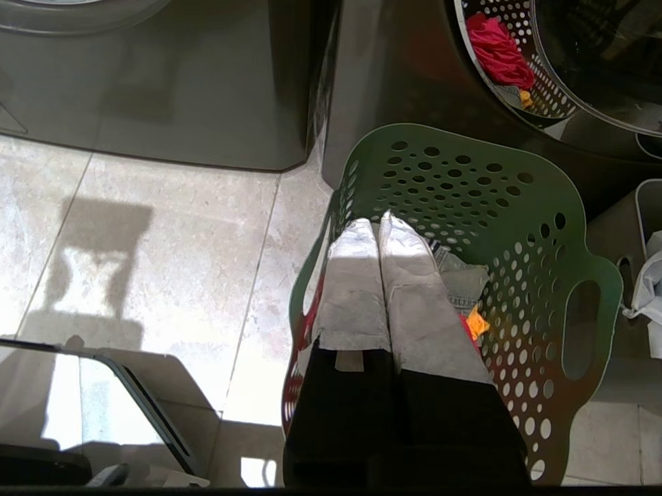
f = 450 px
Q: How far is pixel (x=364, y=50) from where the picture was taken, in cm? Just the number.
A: 47.2
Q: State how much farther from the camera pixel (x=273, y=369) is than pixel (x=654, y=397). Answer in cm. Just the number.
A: 21.3
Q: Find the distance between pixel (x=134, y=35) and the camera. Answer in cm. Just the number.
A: 50.8
